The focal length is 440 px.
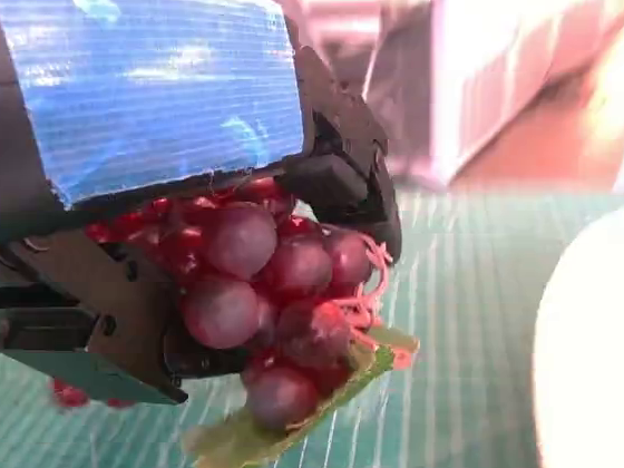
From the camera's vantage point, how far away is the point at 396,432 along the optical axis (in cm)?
16.8

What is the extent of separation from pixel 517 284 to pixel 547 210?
80mm

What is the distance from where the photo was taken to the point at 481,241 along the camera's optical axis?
0.868 ft

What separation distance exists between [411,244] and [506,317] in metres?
0.077

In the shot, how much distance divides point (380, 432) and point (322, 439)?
23 millimetres

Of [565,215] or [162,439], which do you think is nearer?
[162,439]

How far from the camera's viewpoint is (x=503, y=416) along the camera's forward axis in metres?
0.168

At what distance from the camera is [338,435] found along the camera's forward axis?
6.66 inches

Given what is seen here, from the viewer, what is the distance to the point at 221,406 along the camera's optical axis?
0.613 feet

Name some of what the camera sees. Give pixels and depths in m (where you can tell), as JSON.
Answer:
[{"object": "green leaf", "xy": [240, 445]}, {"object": "green mat", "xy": [448, 370], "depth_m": 0.189}]

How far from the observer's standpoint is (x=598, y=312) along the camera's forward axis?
0.170 metres

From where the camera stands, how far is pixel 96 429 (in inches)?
7.30

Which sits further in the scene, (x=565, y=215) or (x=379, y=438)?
(x=565, y=215)

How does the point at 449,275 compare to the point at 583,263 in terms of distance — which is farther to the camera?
the point at 449,275

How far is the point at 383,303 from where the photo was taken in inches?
9.10

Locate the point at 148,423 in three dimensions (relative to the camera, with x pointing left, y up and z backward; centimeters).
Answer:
(7.1, -8.3, -18.4)

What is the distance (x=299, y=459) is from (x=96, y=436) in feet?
0.298

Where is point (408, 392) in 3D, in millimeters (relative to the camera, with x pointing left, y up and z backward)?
(-41, -67, -183)
